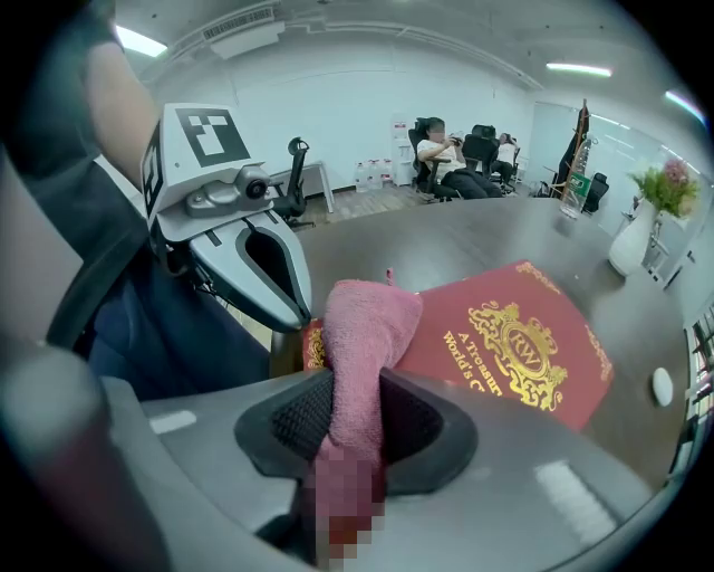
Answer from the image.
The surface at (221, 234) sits 9.9 cm from the camera.
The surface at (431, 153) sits 128.5 cm from the camera.
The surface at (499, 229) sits 29.2 cm from the camera.
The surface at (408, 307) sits 12.1 cm from the camera.
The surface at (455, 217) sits 33.9 cm from the camera.
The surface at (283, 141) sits 204.1 cm from the camera.
